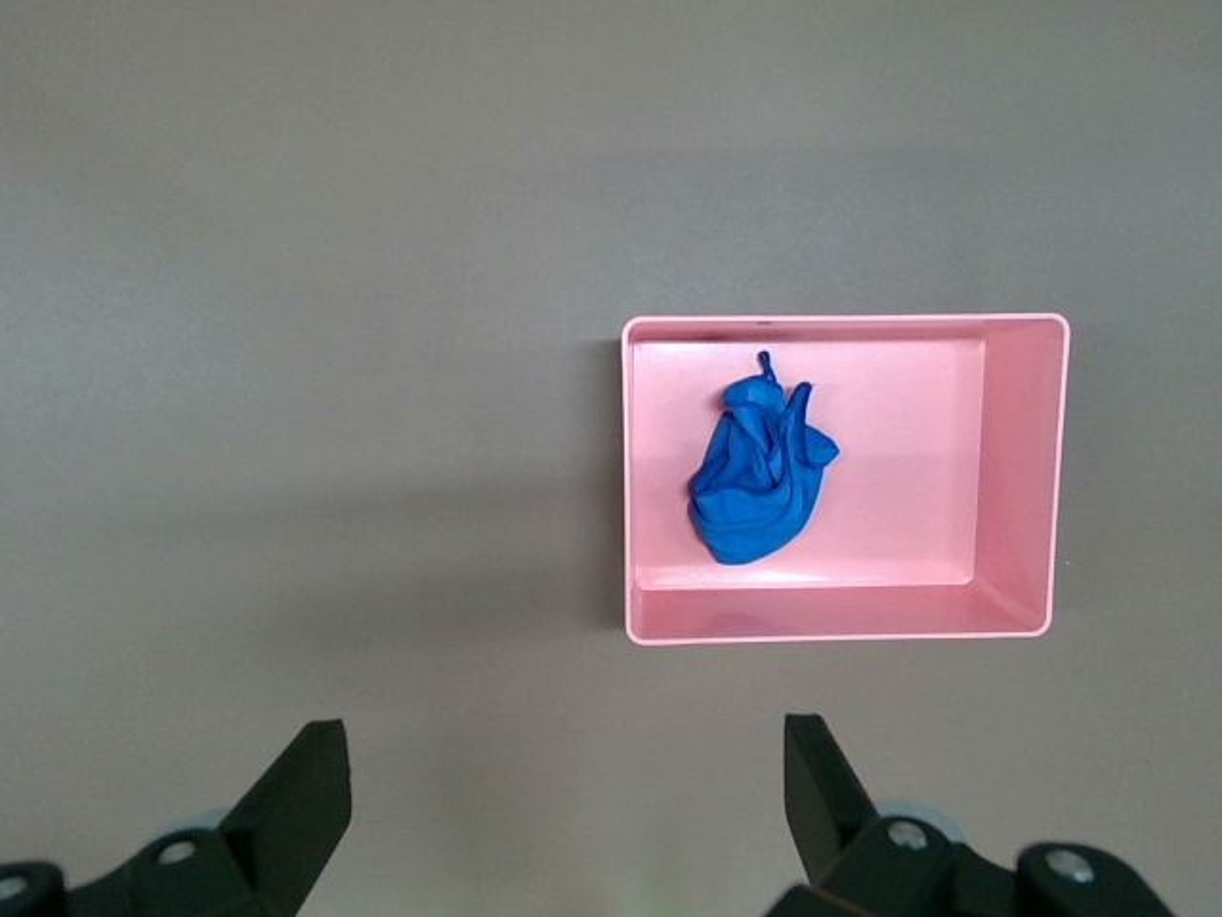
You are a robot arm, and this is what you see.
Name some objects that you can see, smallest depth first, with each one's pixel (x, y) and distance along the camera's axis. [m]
1. blue cloth: [757, 486]; 0.597 m
2. pink plastic tray: [936, 516]; 0.638 m

